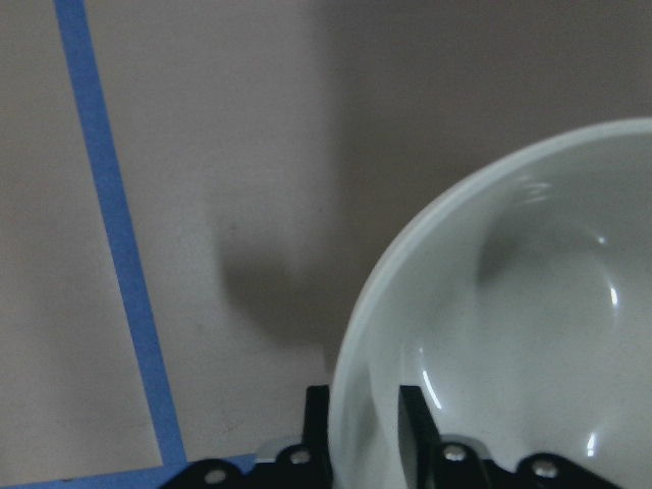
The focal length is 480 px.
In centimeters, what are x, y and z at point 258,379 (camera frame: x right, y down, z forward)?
(-3.3, 6.0, 20.9)

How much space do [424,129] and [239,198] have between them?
0.253 ft

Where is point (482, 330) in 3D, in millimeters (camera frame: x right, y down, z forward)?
(60, 36, 194)

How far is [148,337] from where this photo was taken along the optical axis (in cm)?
20.2

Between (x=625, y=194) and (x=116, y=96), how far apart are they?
190mm

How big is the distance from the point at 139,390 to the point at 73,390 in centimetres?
2.8

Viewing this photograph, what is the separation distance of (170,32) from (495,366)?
0.591ft

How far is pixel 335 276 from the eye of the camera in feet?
0.655

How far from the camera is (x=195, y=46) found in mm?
175

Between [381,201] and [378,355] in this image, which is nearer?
[378,355]

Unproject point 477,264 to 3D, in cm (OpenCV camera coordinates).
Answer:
(5.6, 0.8, 18.9)

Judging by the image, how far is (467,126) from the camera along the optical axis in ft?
0.609

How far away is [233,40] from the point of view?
0.574 feet

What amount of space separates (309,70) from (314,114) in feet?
0.052

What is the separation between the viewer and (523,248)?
0.189 meters

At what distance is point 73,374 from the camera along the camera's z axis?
0.672 feet

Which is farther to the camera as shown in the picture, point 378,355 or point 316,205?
point 316,205

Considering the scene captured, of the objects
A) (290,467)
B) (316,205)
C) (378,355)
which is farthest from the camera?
(316,205)

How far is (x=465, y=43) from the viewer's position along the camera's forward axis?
0.581ft

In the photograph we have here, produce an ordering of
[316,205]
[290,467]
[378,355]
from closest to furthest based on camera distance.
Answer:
[290,467] → [378,355] → [316,205]

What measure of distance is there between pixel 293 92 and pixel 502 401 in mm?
149

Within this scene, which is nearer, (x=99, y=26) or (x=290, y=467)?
(x=290, y=467)

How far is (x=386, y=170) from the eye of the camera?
18.9 cm
